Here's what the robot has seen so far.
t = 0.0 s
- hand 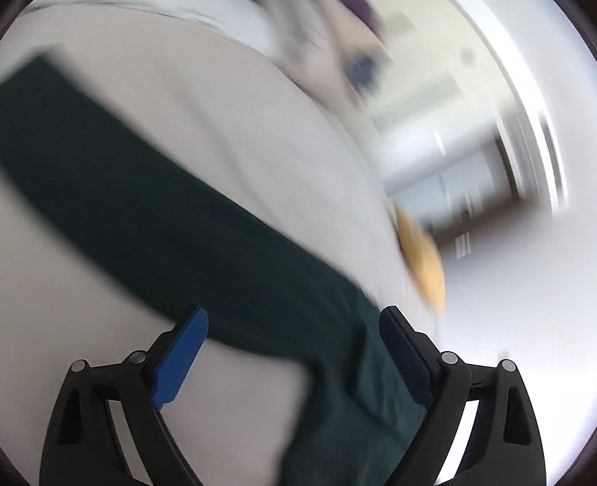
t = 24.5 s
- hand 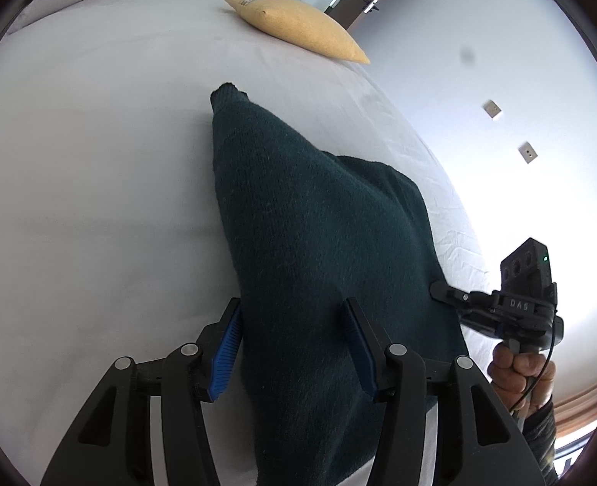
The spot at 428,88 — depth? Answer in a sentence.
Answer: It's 1.26 metres away.
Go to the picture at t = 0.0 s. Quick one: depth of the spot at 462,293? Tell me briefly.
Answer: About 2.03 metres.
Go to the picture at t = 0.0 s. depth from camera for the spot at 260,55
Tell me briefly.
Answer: Looks like 0.62 metres.
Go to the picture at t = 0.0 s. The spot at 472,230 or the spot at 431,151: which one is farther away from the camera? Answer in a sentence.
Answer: The spot at 472,230 is the more distant one.
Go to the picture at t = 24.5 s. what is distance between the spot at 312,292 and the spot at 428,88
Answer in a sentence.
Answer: My estimate is 1.88 metres.
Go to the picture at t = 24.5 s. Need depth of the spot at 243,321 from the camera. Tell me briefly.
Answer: 0.11 metres, roughly.
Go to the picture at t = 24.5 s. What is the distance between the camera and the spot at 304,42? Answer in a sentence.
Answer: The spot at 304,42 sits about 0.43 metres away.
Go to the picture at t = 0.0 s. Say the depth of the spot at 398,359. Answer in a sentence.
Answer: I'd estimate 0.08 metres.
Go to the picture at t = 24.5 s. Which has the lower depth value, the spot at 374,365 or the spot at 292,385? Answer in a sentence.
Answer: The spot at 374,365 is in front.
